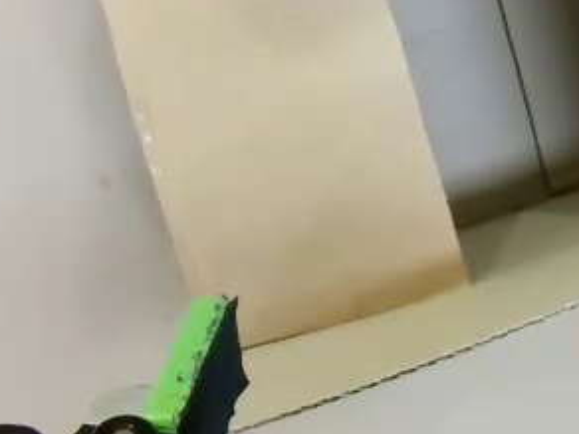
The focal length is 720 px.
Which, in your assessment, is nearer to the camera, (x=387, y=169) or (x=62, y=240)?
(x=387, y=169)

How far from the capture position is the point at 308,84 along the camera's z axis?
1.015ft

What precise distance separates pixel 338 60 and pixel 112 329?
0.238m

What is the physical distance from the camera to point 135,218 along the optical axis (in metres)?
0.435

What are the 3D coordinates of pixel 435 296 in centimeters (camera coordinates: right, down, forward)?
(6.5, 3.7, 32.0)

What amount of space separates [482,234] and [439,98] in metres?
0.090

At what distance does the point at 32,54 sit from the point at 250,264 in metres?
0.202

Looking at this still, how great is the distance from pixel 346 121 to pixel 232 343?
18.8cm

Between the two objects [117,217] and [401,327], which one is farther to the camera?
[117,217]

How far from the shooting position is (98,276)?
438mm

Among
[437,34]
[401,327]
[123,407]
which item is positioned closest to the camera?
[123,407]

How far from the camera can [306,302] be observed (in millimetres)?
334

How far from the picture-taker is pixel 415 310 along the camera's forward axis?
0.313m

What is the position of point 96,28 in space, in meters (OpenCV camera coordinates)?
(-0.119, -0.111, 0.417)

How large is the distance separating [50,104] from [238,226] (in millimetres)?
169

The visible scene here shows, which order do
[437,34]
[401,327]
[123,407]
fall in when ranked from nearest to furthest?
[123,407]
[401,327]
[437,34]

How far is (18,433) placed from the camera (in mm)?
106

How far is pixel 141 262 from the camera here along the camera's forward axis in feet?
1.442

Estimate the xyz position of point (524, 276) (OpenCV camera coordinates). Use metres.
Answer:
(0.101, 0.027, 0.299)

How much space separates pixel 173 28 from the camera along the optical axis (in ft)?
1.023

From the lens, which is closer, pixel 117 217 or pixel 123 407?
pixel 123 407

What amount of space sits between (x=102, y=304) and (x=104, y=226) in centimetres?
4.9

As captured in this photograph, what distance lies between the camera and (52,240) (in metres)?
0.433
